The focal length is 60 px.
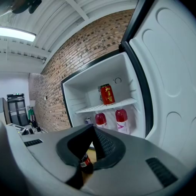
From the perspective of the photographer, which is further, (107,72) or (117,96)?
(117,96)

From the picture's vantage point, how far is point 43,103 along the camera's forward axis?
1.497 metres

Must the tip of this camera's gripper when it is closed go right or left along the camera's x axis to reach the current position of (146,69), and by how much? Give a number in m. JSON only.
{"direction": "right", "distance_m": 0.125}

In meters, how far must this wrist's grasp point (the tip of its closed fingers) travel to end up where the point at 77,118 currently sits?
0.302

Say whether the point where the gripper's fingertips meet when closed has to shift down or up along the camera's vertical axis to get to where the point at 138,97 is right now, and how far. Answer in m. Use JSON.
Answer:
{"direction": "up", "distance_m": 0.053}

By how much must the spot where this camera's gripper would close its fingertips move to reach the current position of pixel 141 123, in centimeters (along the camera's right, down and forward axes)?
(19.1, 5.1, 8.9)

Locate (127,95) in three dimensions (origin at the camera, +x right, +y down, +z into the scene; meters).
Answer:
(0.195, -0.016, 0.364)

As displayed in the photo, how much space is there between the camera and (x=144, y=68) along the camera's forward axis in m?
0.108

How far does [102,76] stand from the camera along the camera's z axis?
1.213ft

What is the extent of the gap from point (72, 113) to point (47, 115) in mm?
1978

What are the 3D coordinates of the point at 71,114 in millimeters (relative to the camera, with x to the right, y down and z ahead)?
(-165, 105, 333)

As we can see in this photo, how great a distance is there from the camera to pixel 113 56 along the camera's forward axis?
7.80 inches

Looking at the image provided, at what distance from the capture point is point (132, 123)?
0.350m

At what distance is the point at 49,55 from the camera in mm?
1059

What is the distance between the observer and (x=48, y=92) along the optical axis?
1.249m

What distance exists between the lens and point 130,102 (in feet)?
0.772

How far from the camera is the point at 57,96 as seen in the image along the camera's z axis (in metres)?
1.041

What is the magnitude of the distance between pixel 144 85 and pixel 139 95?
6.2 centimetres

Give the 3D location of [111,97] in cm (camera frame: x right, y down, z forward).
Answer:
(7.0, -0.1, 30.3)

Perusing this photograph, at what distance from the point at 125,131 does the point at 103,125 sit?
5.09 inches

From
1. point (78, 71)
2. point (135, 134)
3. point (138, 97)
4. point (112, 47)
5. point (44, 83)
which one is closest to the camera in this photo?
point (138, 97)

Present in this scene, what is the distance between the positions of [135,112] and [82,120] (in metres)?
0.352

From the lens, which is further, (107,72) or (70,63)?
(70,63)

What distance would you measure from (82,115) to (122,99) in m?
0.306

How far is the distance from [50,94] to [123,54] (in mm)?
1599

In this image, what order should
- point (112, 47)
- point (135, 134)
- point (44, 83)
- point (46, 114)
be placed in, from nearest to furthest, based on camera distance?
point (135, 134)
point (112, 47)
point (44, 83)
point (46, 114)
